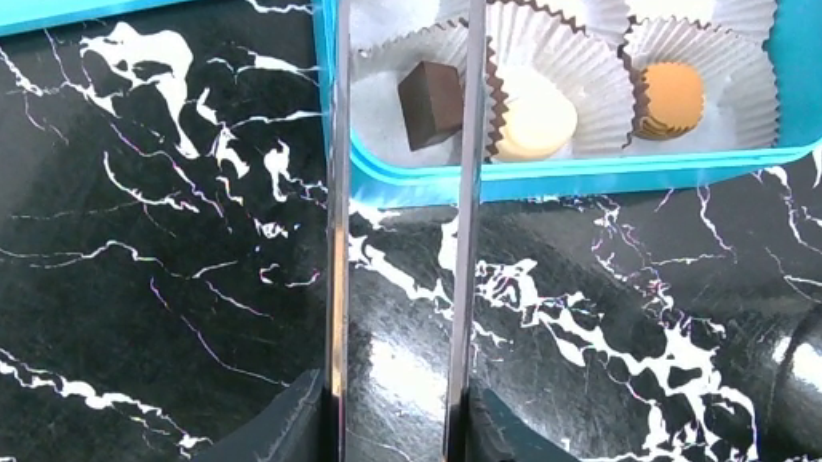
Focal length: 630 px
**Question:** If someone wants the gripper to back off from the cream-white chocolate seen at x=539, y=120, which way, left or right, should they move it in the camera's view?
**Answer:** left

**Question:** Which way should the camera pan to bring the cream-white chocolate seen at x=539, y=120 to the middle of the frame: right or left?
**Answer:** right

